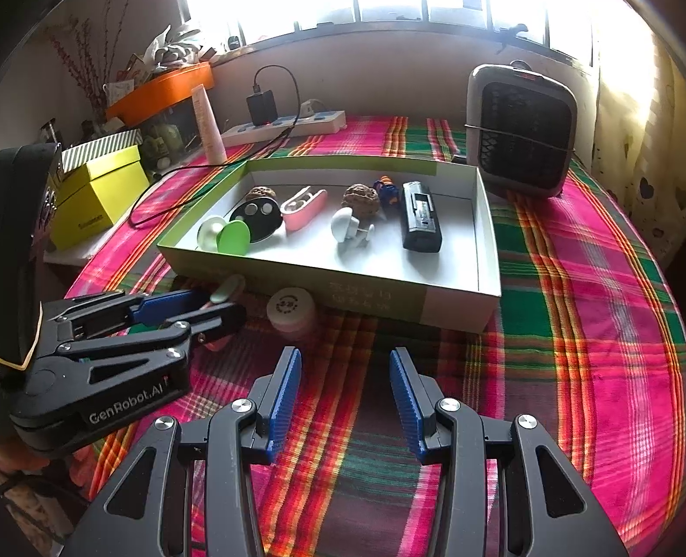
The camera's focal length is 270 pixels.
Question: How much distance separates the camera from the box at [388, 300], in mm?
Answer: 138 mm from the camera.

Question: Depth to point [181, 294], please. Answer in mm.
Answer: About 152 mm from the camera.

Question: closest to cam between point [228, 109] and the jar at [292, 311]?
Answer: The closer one is the jar at [292, 311].

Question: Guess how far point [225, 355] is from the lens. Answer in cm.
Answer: Estimated at 14.8 cm.

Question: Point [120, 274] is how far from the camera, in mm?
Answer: Somewhere near 227 mm.

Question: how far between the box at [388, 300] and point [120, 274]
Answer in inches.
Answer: The distance is about 11.5 in.

